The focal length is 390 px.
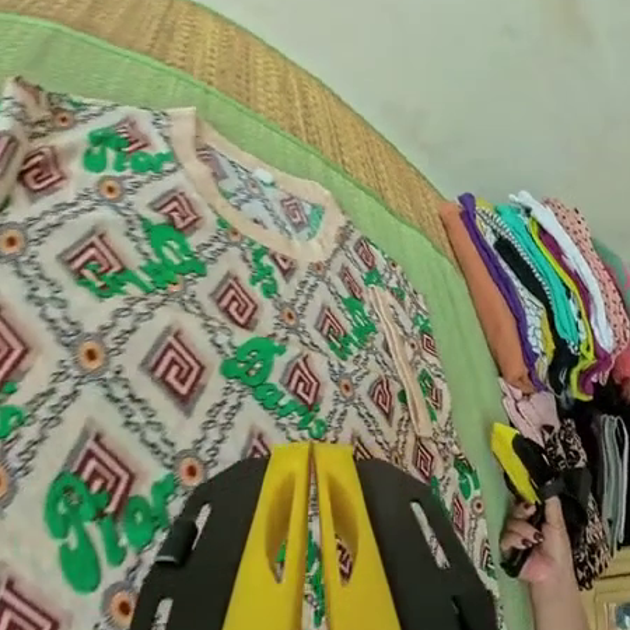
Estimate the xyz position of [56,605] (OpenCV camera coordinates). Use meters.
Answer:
(-0.135, 0.132, 0.133)

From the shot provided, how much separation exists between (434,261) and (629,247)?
48.45 inches

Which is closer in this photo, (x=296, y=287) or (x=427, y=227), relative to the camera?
(x=296, y=287)

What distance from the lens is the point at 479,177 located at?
3.581 feet

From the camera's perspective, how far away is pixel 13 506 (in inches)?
5.85

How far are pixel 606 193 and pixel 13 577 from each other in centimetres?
162.0

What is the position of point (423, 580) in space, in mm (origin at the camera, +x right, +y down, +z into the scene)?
(23, 52, 66)

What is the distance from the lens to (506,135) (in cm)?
96.9

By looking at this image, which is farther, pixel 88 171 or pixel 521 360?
pixel 521 360

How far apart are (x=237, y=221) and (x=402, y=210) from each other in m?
0.474

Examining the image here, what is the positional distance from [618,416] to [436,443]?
1.035 meters

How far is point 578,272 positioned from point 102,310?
866mm

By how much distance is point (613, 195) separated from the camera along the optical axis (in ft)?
3.774

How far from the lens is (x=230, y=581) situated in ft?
0.213

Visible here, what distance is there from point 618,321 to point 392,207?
50.9cm

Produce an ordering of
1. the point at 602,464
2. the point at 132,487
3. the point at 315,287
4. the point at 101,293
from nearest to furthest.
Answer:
the point at 132,487 < the point at 101,293 < the point at 315,287 < the point at 602,464

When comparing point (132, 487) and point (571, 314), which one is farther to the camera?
point (571, 314)

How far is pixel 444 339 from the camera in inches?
25.25

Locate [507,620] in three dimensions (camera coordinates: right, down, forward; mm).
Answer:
(290, 412, 404)

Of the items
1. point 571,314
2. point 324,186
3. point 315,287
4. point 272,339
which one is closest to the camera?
point 272,339

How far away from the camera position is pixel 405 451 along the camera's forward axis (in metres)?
0.413

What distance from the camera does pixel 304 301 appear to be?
1.350 feet

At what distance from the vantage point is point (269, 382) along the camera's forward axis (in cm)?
32.1
